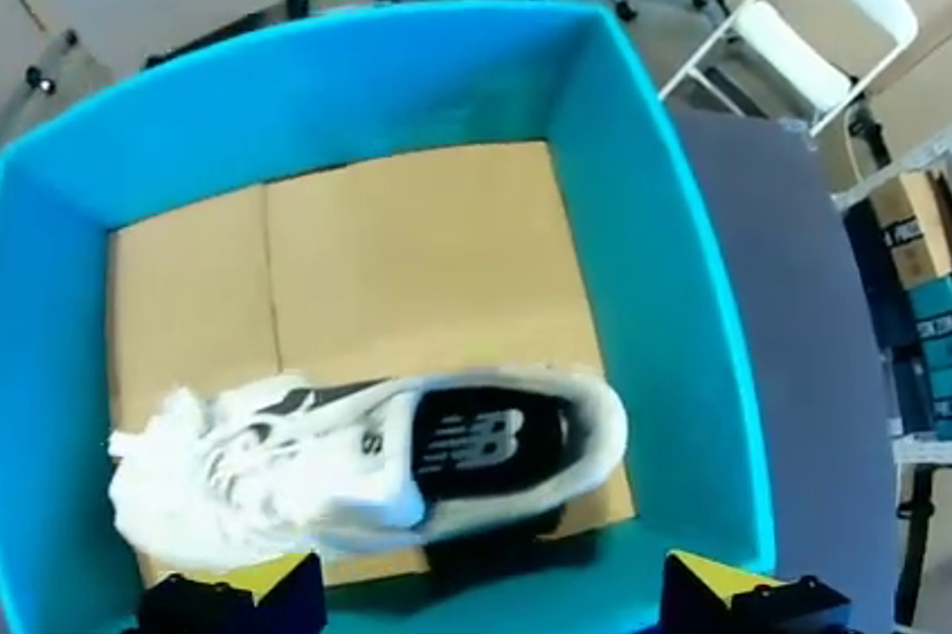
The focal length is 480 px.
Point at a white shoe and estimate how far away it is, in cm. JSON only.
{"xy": [397, 450], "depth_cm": 17.1}
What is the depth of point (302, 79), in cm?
20.3
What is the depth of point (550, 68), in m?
0.240
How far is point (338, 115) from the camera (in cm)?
24.5
